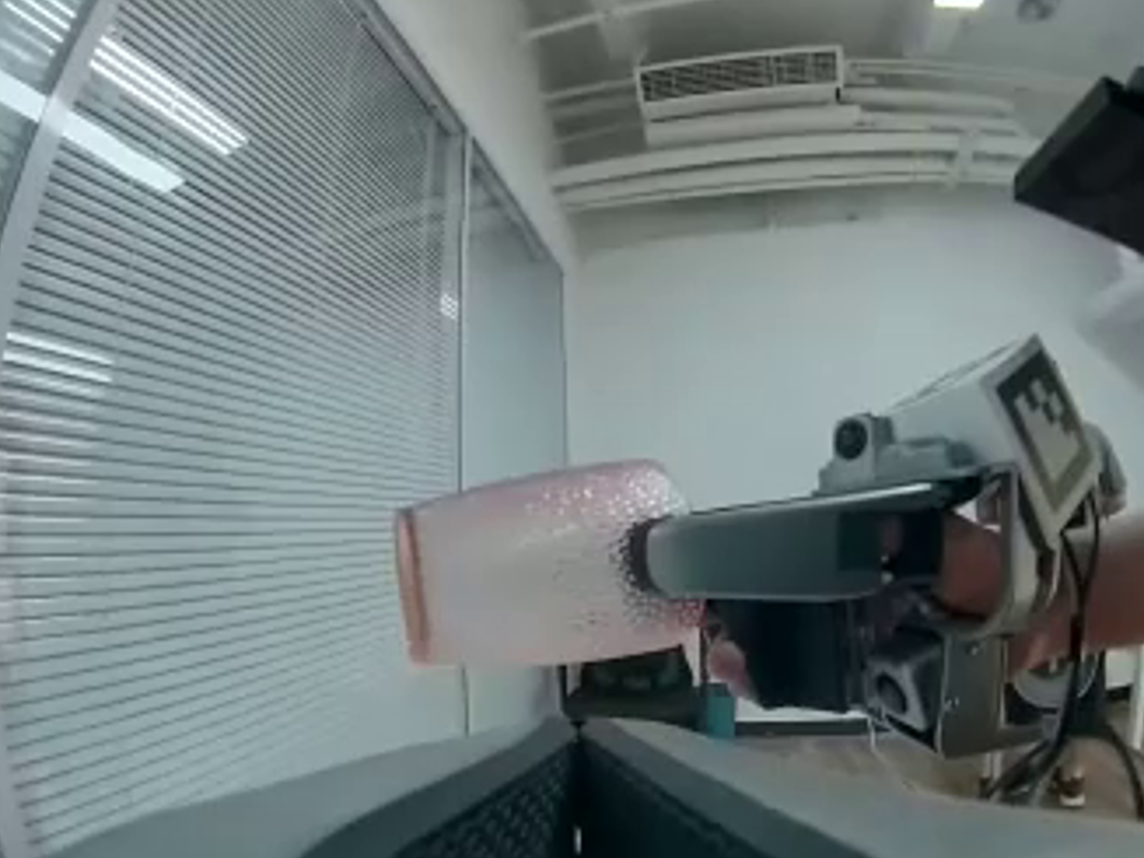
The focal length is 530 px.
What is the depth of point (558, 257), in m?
2.410
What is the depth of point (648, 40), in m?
2.141
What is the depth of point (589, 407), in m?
2.618
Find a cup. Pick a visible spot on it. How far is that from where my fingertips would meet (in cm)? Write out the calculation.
Where the fingertips would meet: at (624, 709), depth ~ 11.0 cm
Cup: at (523, 565), depth ~ 16.1 cm
Ahead = object depth - fingertip depth = 16.1 - 11.0 = 5.1 cm
Right of the fingertips ~ -2.8 cm
Down from the fingertips ~ -2.3 cm
Distance = sqrt(ahead**2 + right**2 + down**2) = sqrt(5.1**2 + (-2.8)**2 + (-2.3)**2) = 6.3 cm
